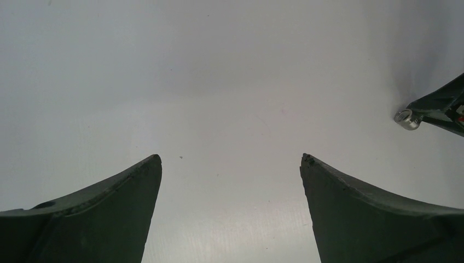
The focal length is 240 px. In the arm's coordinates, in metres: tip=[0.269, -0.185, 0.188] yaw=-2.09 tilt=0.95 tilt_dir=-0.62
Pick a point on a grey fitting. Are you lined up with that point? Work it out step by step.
Grey fitting: at (406, 119)
Spot straight below the gripper: (215, 153)
Gap right in the image: about 0.282 m
Gap up in the image: about 0.046 m
Image right, in the arm's axes = (cos(yaw), sin(yaw)) = (cos(-2.09), sin(-2.09)) = (-0.496, -0.868)
Image up, in the arm's axes = (-sin(yaw), cos(yaw)) = (0.868, -0.496)
Move = gap right * image right + gap up * image up = 0.282 * (-0.496, -0.868) + 0.046 * (0.868, -0.496) = (-0.100, -0.268) m
Target = tip + move = (0.269, -0.185) + (-0.100, -0.268) = (0.169, -0.453) m
Length of the move = sqrt((-0.100)^2 + (-0.268)^2) = 0.286 m
Lined up (within 0.02 m)? 0.286 >= 0.02, so no
